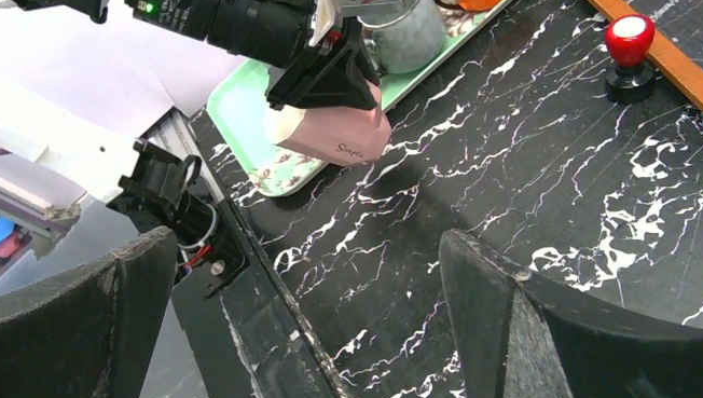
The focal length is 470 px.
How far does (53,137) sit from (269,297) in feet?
0.892

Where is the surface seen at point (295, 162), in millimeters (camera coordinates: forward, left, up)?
(596, 72, 47)

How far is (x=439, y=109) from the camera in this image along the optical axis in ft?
1.762

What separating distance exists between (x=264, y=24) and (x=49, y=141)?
27.9 centimetres

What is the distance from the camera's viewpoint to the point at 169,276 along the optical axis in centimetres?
14.4

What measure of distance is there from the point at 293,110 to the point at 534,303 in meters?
0.344

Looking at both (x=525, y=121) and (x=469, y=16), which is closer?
(x=525, y=121)

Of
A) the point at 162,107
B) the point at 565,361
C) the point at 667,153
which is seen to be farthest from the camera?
the point at 162,107

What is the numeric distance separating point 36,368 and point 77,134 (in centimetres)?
45.2

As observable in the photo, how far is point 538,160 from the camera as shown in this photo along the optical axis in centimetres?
44.8

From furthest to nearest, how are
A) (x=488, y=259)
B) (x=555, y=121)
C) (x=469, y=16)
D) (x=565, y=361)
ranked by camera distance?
(x=469, y=16), (x=555, y=121), (x=488, y=259), (x=565, y=361)

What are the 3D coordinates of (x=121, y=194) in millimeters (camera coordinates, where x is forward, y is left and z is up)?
(485, 245, 5)

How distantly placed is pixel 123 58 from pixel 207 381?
0.519 metres

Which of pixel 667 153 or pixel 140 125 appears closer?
pixel 667 153

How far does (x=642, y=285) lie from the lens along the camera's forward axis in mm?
359

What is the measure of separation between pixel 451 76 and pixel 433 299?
0.271m

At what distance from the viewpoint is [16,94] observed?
425 mm

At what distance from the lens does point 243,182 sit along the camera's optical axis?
2.064ft

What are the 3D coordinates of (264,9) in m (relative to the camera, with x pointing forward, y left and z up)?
(0.299, 0.057, 0.124)

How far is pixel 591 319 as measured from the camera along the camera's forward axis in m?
0.076

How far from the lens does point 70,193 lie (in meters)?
0.804

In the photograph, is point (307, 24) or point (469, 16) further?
point (469, 16)

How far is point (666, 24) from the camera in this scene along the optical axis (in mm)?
460
